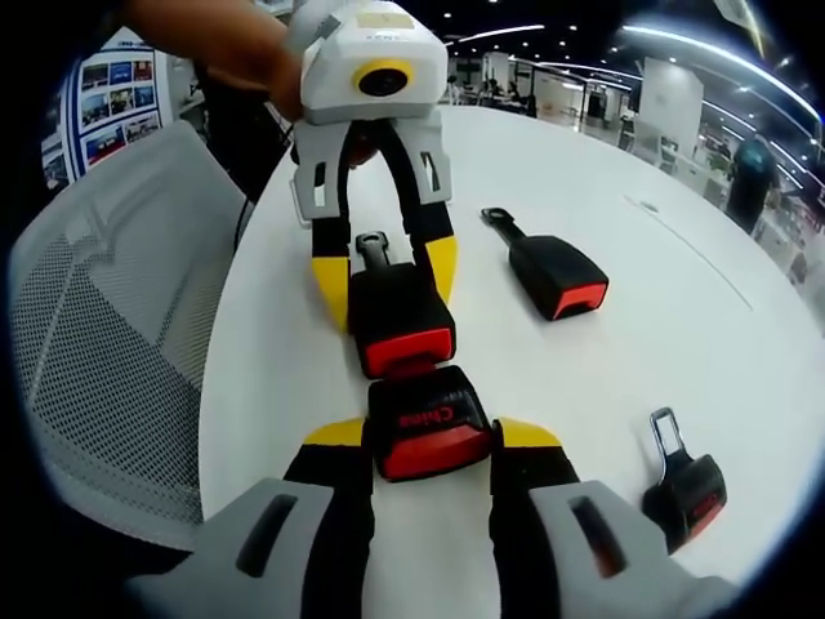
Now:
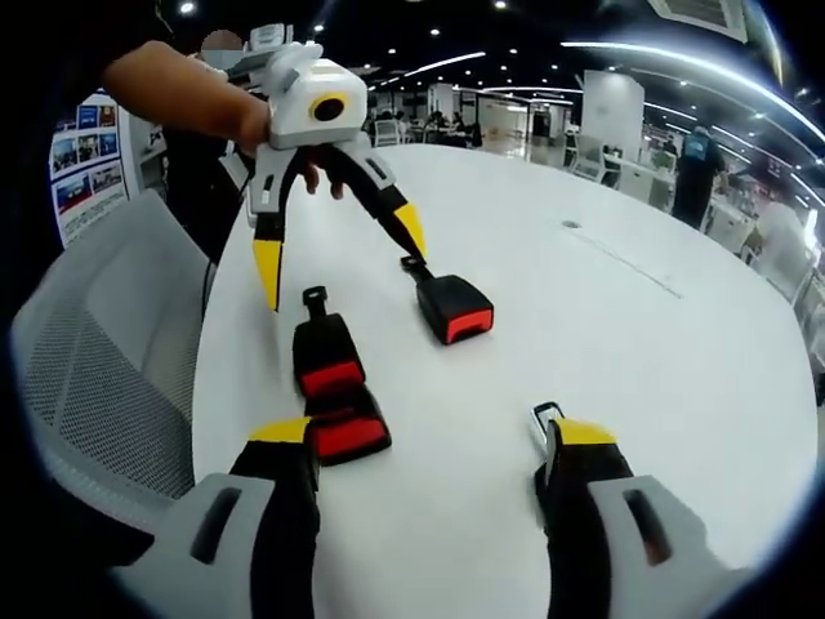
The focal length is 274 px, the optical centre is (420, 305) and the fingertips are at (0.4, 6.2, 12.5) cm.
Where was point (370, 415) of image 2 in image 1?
[473, 420]
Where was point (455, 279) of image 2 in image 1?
[556, 241]
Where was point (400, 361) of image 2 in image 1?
[493, 334]
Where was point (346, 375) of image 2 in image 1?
[430, 347]
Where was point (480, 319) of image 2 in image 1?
[592, 294]
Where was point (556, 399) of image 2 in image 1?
[670, 404]
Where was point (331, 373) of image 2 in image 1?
[411, 343]
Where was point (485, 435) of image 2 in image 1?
[601, 442]
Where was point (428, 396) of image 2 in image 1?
[533, 385]
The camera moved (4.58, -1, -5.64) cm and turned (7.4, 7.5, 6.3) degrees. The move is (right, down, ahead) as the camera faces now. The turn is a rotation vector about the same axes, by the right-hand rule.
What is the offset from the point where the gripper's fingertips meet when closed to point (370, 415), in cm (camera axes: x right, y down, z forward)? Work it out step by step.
Match in image 1: (473, 420)
Lens distortion: too large to triangulate
Depth ~ 15.9 cm
Right of the camera ~ -3.1 cm
Down from the camera ~ 6.9 cm
Offset = (right, down, depth) - fingertips = (-3.1, 6.9, 15.9) - (0.4, 6.2, 12.5) = (-3.5, 0.7, 3.4) cm
Between the fingers? no
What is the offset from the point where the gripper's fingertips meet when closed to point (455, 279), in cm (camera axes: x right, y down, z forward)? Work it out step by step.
Match in image 1: (556, 241)
Lens distortion: too large to triangulate
Depth ~ 27.8 cm
Right of the camera = (x - centre x) * depth / focal length = (455 - 420) * 27.8 / 274 = 3.6 cm
Down from the camera = (y - centre y) * depth / focal length = (279 - 305) * 27.8 / 274 = -2.6 cm
Offset = (right, down, depth) - fingertips = (3.6, -2.6, 27.8) - (0.4, 6.2, 12.5) = (3.2, -8.8, 15.3) cm
Between the fingers? no
